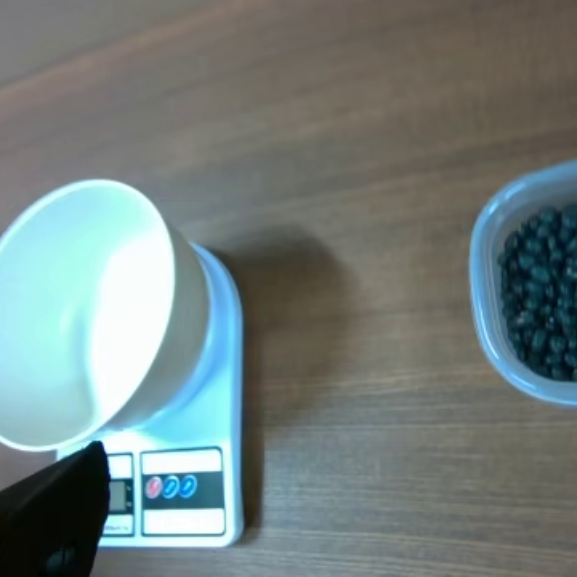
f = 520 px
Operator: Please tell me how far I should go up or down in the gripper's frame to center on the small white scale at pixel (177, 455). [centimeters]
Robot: 17.6 down
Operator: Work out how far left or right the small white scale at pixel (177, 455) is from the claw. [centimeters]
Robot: 12.5 left
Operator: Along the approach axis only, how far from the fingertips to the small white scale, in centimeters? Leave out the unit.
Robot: 19.7
